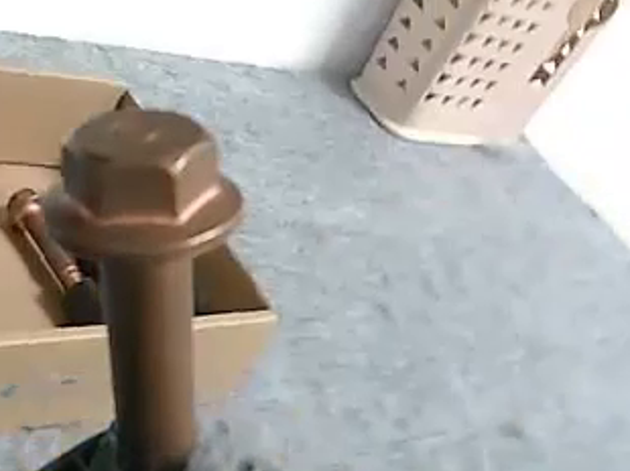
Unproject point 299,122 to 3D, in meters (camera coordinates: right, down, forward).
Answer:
(-0.011, -0.076, 0.634)

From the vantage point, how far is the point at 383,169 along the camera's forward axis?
644mm

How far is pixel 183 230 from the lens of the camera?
0.09 m

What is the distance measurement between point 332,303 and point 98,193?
39.5cm

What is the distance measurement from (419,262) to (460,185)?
0.14m

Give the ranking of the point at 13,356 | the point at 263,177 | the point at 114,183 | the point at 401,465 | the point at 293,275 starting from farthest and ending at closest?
the point at 263,177, the point at 293,275, the point at 401,465, the point at 13,356, the point at 114,183

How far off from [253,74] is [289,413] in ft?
1.05

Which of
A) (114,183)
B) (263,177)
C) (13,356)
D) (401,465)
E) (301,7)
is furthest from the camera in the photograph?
(301,7)

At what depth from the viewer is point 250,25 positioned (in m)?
0.61

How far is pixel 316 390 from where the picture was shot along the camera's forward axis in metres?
0.42

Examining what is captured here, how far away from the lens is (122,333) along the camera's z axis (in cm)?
9.8

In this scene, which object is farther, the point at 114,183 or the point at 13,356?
the point at 13,356

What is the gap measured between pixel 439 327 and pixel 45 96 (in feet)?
0.82

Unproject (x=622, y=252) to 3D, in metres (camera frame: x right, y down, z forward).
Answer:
(0.236, 0.015, 0.752)

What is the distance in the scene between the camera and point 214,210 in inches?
3.79

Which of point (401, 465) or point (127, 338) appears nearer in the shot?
point (127, 338)

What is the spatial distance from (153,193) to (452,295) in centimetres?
47.5

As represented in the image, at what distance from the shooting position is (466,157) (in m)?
0.74

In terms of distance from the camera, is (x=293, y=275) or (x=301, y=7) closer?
(x=293, y=275)

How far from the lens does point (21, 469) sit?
0.30m

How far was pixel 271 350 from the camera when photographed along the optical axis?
426mm

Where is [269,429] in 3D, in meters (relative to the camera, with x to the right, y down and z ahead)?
(-0.019, 0.082, 0.381)

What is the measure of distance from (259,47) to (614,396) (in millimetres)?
314
